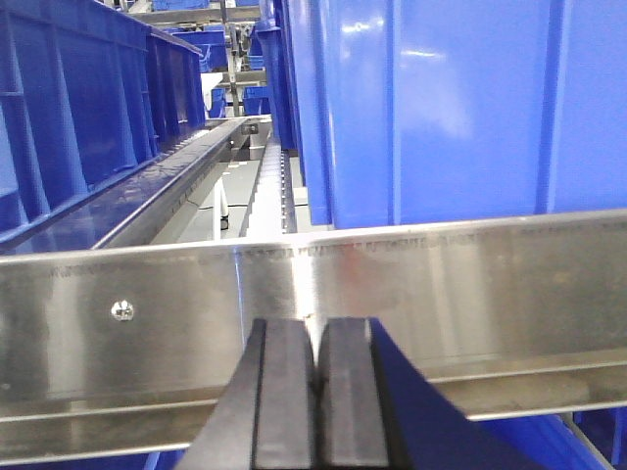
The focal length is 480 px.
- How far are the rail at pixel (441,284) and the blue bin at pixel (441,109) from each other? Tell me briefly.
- Looks like 7.8 centimeters.
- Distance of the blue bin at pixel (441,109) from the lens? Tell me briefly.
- Around 21.3 centimeters.
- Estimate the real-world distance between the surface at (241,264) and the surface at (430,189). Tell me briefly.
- 9.2 centimeters or so.
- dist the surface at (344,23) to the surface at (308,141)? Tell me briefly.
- Estimated: 6.0 centimeters.
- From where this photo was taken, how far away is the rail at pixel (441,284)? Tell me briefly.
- Roughly 21.8 centimeters from the viewpoint.
